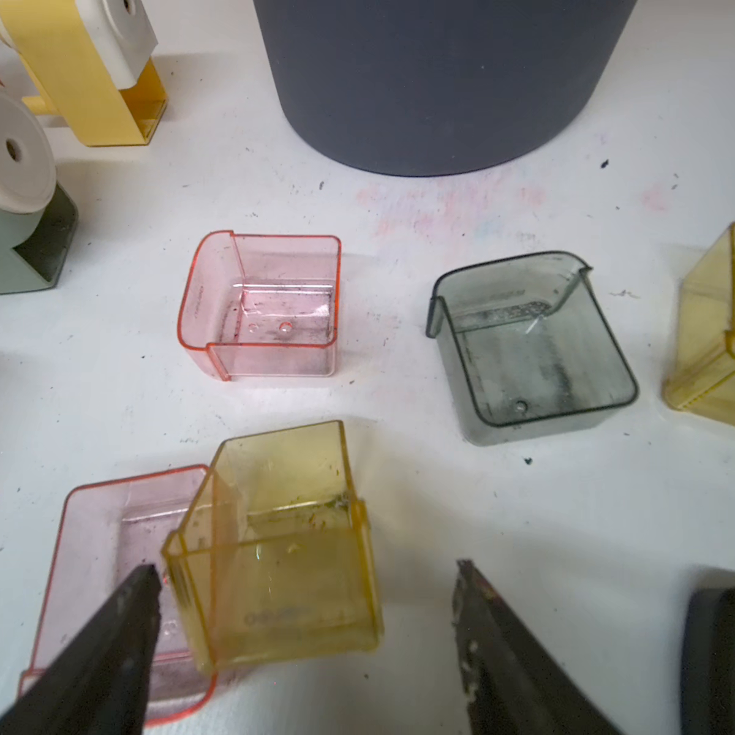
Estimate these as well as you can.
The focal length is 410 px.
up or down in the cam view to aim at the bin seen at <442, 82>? up
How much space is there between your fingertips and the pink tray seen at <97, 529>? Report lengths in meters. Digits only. 0.106
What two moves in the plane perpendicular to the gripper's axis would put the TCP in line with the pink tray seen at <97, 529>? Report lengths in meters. left: 0.083 and down: 0.039
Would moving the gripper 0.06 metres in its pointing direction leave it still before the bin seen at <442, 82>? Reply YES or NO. YES.
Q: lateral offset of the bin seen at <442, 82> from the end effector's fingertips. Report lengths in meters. right: 0.056
